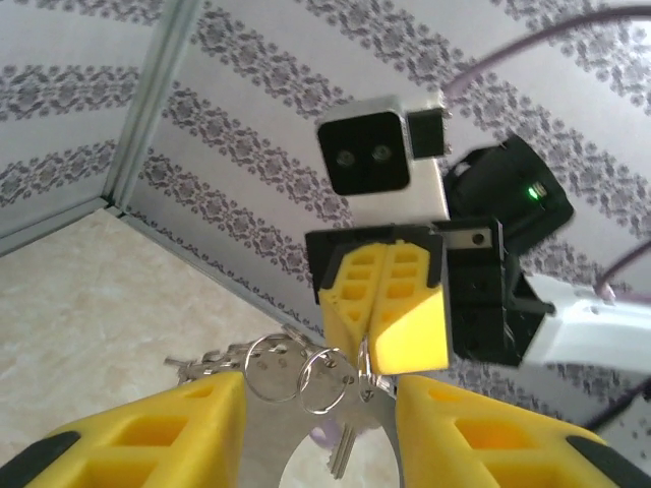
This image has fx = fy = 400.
spatial distance the key at (342, 451) to the point at (272, 155) - 59.4 cm
range to the key at (342, 451) - 14.3 cm
estimated depth of the point at (551, 103) - 56.4 cm
the point at (608, 295) camera distance - 31.9 cm
depth reading for the point at (643, 271) - 63.8 cm
measured distance the point at (608, 295) to the point at (643, 271) - 43.1 cm
nearer the camera, the point at (619, 325) or the point at (272, 155) - the point at (619, 325)
